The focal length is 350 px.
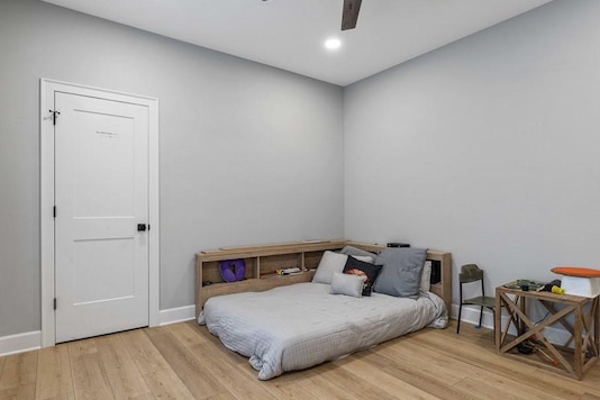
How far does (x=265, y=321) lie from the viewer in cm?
266

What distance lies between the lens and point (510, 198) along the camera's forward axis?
10.4 ft

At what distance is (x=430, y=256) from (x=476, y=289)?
0.52 metres

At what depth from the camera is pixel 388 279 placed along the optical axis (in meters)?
3.54

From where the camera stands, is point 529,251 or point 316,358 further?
point 529,251

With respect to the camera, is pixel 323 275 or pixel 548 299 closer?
pixel 548 299

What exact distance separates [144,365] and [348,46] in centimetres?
348

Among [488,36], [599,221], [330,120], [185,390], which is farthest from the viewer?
[330,120]

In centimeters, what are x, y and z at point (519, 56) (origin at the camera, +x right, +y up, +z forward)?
(194, 126, 313)

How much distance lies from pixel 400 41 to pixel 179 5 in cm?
211

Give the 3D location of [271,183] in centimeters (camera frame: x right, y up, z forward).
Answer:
(-35, 19, 426)

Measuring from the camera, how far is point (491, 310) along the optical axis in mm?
3285

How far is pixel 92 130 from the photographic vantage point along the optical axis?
312 cm

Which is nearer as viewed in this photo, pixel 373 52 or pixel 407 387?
pixel 407 387

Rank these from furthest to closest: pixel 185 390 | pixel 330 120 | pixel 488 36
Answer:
pixel 330 120
pixel 488 36
pixel 185 390

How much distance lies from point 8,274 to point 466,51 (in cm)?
452

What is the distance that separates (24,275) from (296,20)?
314cm

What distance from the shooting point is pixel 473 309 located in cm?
342

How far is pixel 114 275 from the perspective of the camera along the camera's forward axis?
318 cm

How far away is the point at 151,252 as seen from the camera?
11.0 ft

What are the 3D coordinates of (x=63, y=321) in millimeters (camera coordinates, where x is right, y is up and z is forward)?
(-1996, -1032, 2924)

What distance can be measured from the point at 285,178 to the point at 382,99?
154cm

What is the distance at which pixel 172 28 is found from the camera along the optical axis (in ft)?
11.0
